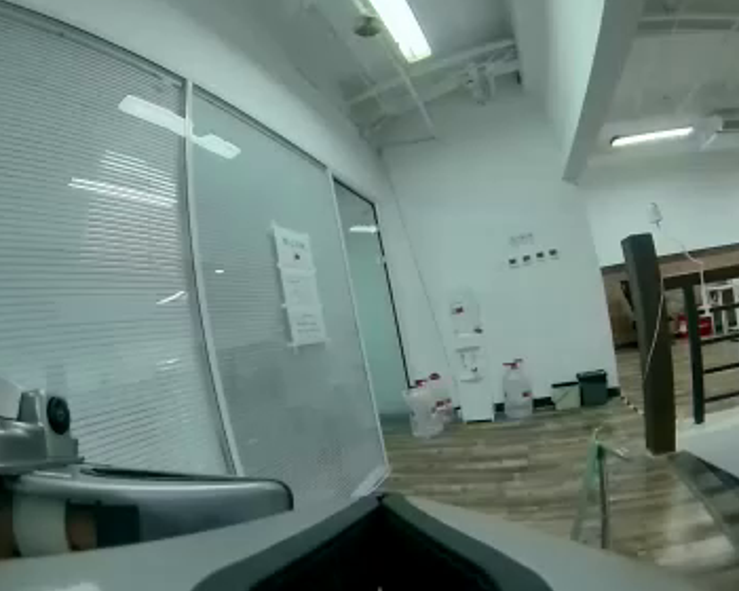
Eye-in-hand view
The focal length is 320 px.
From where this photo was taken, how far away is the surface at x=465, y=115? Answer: Approximately 3.204 metres.
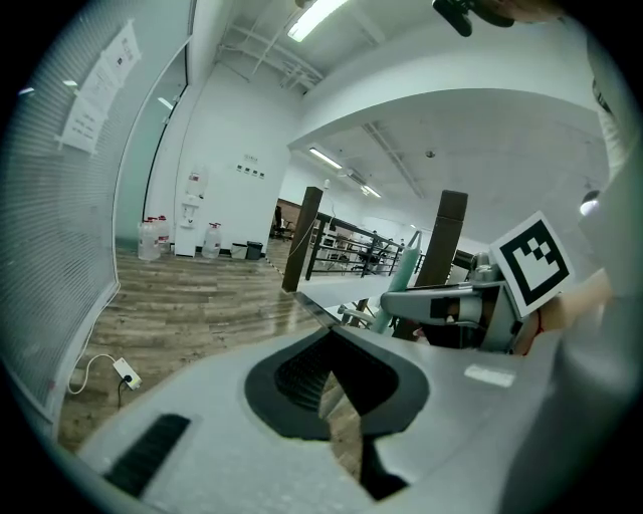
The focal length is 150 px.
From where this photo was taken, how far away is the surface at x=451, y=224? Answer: Approximately 0.645 metres.
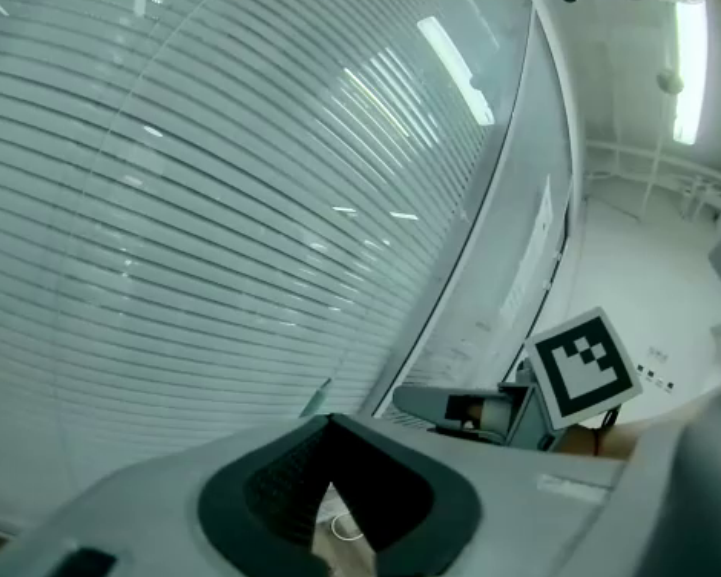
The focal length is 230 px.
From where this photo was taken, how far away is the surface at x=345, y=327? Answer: Approximately 0.422 metres.
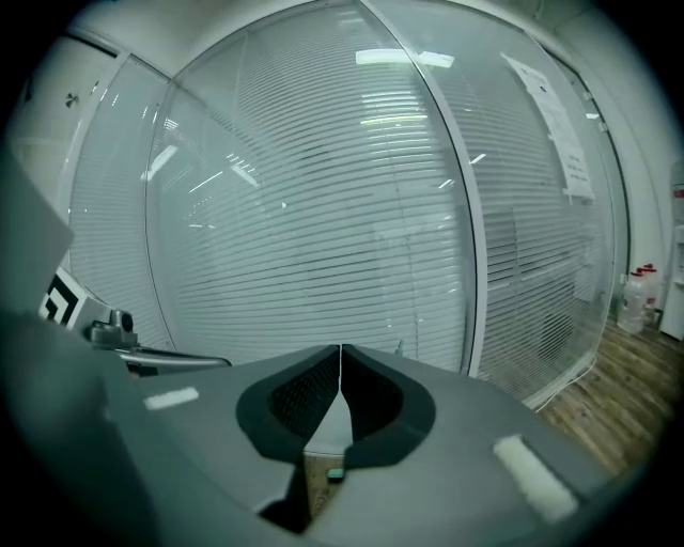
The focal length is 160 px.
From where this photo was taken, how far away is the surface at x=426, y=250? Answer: Approximately 0.387 metres.
